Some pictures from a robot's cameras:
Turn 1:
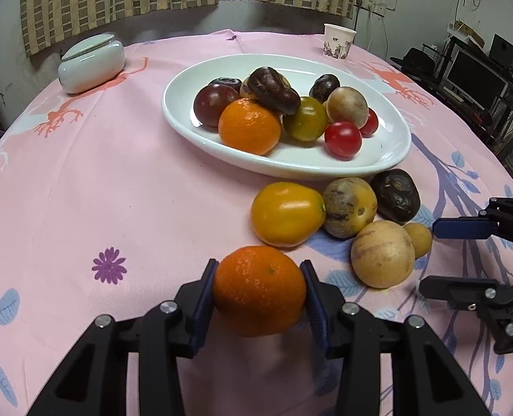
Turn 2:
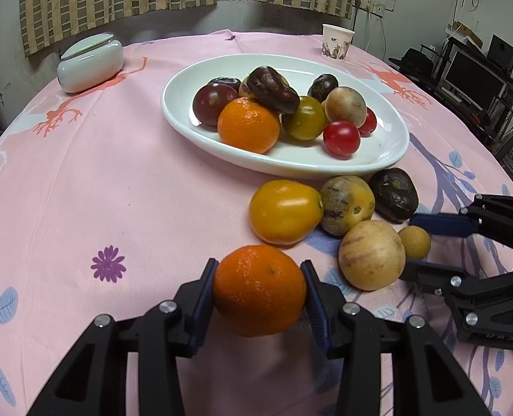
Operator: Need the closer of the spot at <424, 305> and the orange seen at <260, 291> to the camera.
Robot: orange seen at <260, 291>
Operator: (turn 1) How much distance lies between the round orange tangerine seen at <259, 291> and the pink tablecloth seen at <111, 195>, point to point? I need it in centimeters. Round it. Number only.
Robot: 14
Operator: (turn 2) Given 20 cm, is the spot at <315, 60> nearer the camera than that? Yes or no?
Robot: no
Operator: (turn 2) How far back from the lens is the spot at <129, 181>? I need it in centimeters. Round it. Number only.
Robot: 16
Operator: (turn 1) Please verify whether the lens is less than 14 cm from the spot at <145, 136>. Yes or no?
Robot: no
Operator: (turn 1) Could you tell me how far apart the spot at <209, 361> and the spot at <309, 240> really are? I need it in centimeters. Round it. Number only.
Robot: 9
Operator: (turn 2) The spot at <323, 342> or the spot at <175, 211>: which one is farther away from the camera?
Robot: spot at <175, 211>
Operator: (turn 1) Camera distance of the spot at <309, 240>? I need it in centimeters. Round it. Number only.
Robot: 14
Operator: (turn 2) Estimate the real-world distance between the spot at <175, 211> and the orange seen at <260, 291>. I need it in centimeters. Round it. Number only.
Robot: 9
